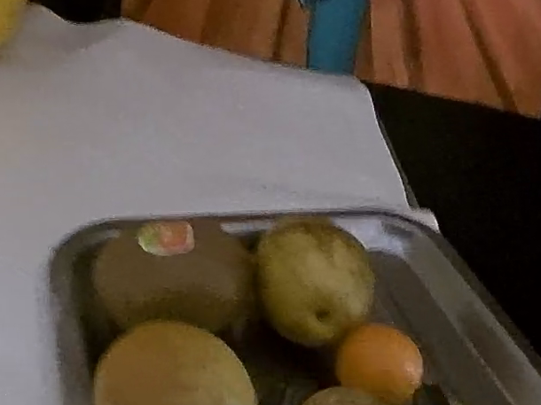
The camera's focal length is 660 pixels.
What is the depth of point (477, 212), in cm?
101.5
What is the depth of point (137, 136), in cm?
39.9
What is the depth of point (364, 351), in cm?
25.6
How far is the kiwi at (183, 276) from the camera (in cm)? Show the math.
True span ≈ 6.5 cm
Edge pixels: (92, 276), (254, 276)
Span in pixels = 254 − 92 = 162 px
Depth = focal length × true span ÷ span in pixels = 660 × 6.5 ÷ 162 = 26.5 cm
